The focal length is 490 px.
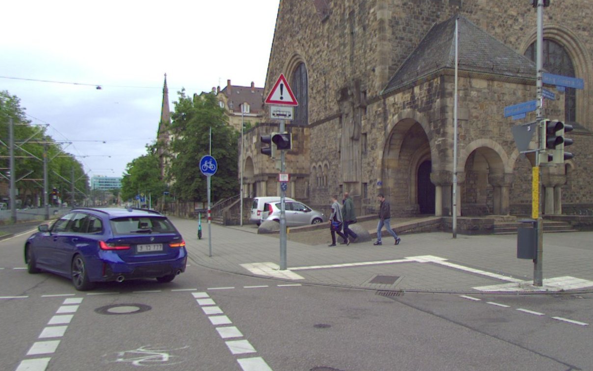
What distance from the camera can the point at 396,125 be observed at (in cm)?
2443

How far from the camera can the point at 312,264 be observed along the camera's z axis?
12205 millimetres

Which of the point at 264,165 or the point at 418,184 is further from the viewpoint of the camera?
the point at 264,165

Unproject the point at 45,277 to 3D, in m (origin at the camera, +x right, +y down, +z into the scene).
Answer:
(-5.17, 1.83, 10.18)

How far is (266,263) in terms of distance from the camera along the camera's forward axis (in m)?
12.5

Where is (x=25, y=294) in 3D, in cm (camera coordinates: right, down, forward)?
(-459, 177, 838)

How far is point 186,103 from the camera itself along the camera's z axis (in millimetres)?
53084

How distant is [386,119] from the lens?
25.0m

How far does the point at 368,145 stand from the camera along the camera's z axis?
88.2 feet

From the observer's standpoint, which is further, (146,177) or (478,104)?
(146,177)

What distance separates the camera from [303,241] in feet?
61.6

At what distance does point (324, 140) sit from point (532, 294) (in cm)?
2458

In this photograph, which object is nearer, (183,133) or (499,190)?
(499,190)

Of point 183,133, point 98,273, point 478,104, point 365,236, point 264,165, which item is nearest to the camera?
point 98,273

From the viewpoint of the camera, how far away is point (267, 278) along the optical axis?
10.3 metres

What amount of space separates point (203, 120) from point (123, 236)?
132ft

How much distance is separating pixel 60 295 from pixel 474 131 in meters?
17.7

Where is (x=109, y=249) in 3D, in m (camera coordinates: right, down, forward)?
(-3.14, 1.04, 8.29)

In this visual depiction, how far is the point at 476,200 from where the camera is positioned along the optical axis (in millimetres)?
27457

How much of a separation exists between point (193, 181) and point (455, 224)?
32833mm

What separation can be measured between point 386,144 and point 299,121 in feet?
49.3

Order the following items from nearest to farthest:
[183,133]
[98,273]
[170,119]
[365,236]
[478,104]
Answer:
[98,273]
[365,236]
[478,104]
[183,133]
[170,119]

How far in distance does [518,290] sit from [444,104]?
42.0 ft
